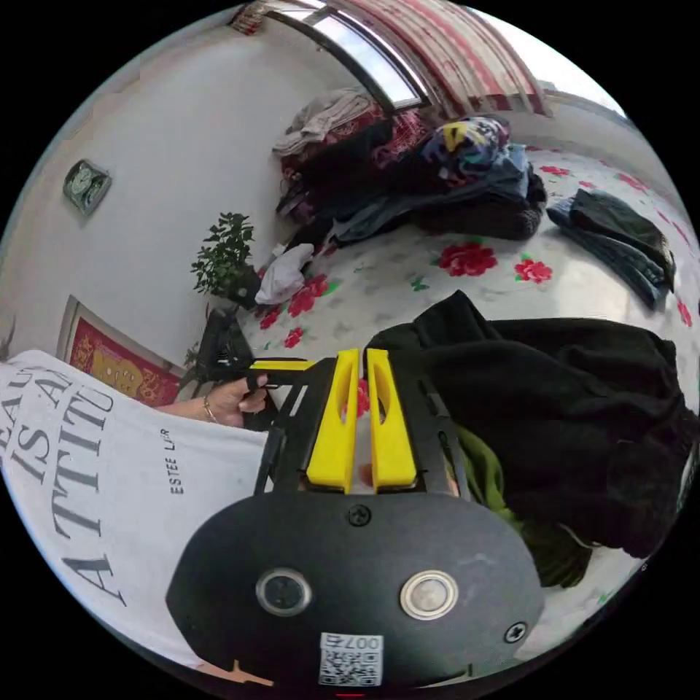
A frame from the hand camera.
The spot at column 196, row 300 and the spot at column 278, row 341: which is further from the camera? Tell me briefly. The spot at column 196, row 300 sits farther back.
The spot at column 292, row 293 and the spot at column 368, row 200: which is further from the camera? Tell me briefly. The spot at column 292, row 293 sits farther back.
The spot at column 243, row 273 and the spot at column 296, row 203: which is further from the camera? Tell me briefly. The spot at column 296, row 203 sits farther back.
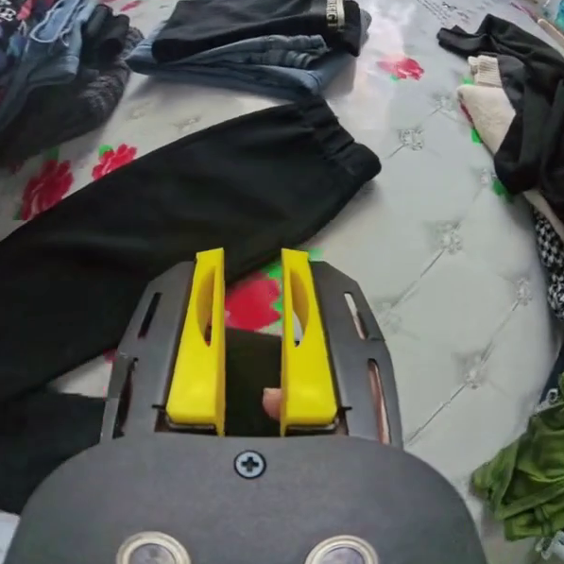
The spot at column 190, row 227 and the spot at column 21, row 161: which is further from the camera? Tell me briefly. The spot at column 21, row 161 sits farther back.
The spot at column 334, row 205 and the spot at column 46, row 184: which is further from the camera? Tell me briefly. The spot at column 46, row 184 sits farther back.
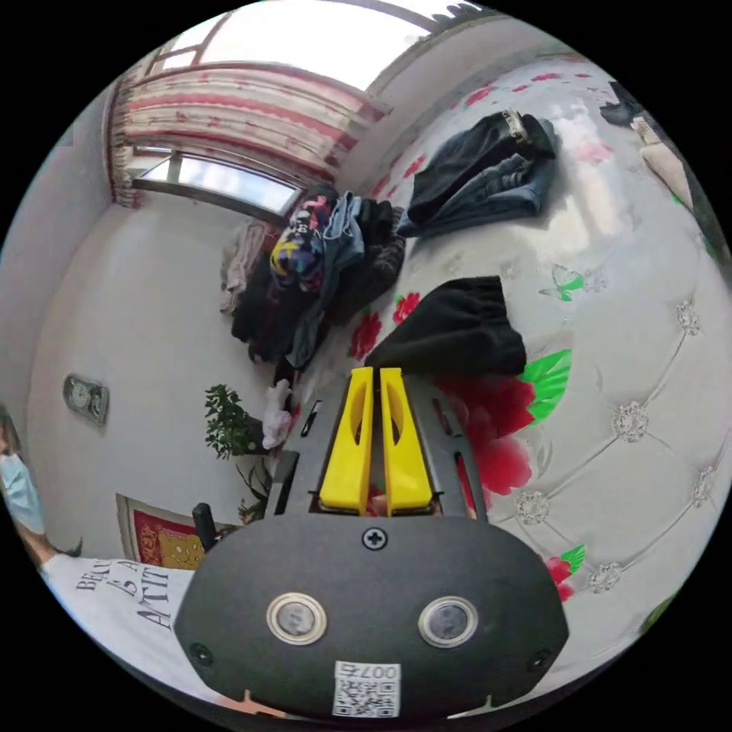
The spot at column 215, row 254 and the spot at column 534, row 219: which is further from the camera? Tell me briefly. The spot at column 215, row 254 sits farther back.
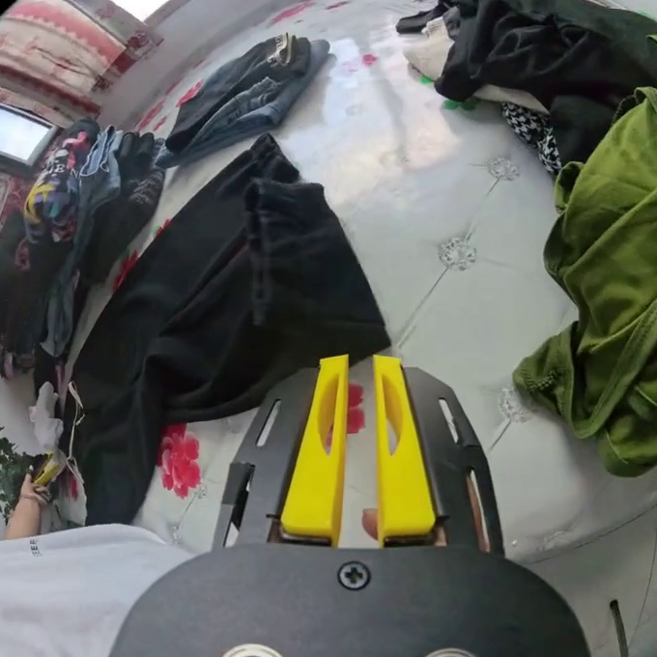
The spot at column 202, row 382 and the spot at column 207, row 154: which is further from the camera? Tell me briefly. The spot at column 207, row 154 sits farther back.
